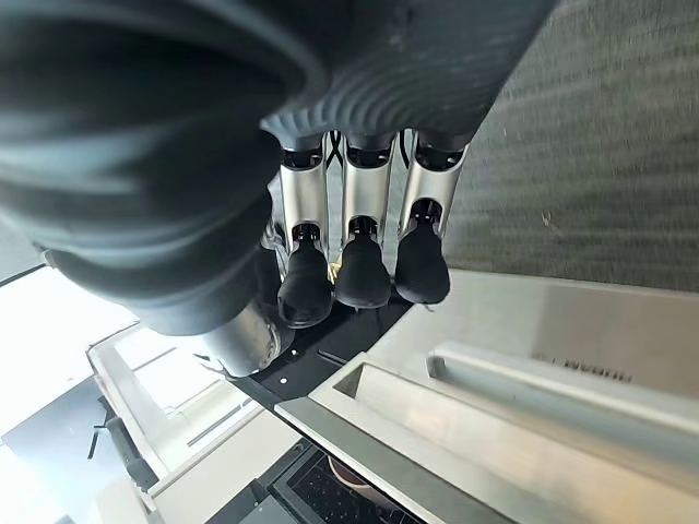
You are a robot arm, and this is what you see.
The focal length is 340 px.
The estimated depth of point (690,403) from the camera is 16.9 cm.
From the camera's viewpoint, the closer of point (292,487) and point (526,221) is point (292,487).
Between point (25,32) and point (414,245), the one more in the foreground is point (25,32).
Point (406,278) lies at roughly 12.3 cm from the camera.
